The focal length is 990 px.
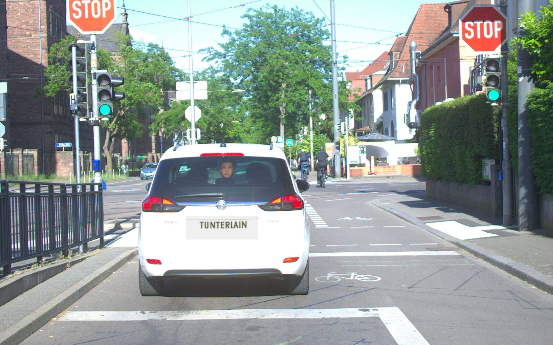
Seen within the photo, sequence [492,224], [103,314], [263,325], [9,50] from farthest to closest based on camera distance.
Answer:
[9,50] → [492,224] → [103,314] → [263,325]

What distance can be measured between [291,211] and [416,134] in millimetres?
70563

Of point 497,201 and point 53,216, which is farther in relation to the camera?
point 497,201

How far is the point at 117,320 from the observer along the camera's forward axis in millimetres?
9190

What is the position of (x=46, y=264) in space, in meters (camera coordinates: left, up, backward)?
(2.65, -1.10, -11.48)

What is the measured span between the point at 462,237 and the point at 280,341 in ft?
31.4

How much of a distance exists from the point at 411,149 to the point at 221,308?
55.6 m

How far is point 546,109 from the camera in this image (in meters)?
15.6

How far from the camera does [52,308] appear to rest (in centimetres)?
918

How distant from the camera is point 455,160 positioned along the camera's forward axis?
80.4 feet

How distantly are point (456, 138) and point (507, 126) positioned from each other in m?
4.45

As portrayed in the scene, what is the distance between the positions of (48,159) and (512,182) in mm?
61783

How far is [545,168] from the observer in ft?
52.8

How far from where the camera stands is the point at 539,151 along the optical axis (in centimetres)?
1632

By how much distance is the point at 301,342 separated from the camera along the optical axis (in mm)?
8154

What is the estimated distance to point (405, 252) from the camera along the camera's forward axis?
1523 cm

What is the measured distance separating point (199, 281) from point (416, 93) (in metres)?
71.1

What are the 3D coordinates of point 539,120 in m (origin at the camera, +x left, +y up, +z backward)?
(-4.35, 0.79, -16.22)

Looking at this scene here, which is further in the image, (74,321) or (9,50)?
(9,50)

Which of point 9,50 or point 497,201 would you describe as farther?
point 9,50

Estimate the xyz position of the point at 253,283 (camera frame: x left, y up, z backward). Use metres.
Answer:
(0.22, -1.22, -10.57)

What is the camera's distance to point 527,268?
484 inches

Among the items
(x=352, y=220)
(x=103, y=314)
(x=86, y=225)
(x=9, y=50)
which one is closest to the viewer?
(x=103, y=314)
